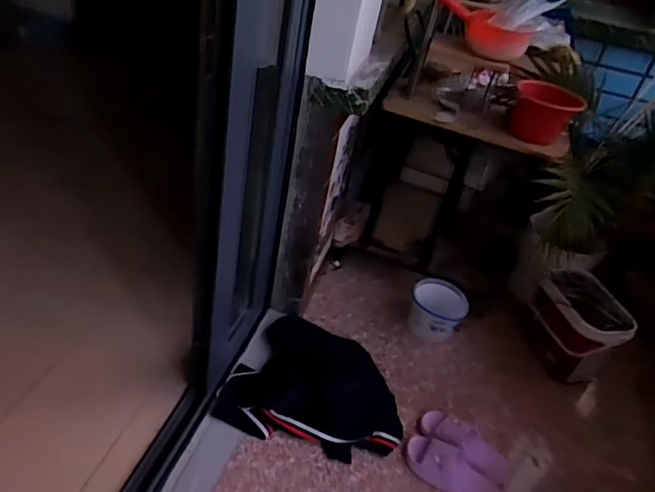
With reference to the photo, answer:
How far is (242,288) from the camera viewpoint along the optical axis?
167.4cm

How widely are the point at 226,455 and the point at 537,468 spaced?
890 mm

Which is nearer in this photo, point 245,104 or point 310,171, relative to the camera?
point 245,104

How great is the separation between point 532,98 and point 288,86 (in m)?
0.712

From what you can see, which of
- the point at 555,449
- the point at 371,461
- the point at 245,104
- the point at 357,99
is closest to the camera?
the point at 245,104

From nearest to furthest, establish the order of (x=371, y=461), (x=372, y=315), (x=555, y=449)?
1. (x=371, y=461)
2. (x=555, y=449)
3. (x=372, y=315)

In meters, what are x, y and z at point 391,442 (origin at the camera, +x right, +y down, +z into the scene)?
(0.179, 0.553, 1.586)

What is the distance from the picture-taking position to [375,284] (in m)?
2.083

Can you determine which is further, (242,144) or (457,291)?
(457,291)

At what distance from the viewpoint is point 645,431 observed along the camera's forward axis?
1633mm

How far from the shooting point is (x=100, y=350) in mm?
1645

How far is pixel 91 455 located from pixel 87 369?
25.8 centimetres

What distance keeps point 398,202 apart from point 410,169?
57.9 cm

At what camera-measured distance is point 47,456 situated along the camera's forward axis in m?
1.419

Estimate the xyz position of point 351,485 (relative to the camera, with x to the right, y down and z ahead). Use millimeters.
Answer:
(60, 630, 1482)

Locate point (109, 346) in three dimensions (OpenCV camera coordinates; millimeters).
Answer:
(-679, 310, 1655)

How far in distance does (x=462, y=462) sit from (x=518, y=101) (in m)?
1.032

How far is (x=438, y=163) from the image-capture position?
2442mm

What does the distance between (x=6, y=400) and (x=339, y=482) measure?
3.104 feet

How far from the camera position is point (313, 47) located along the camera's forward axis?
1.319m

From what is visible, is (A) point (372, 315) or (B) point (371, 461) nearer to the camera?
(B) point (371, 461)

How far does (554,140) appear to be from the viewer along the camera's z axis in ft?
5.375

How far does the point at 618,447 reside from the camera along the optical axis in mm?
1631
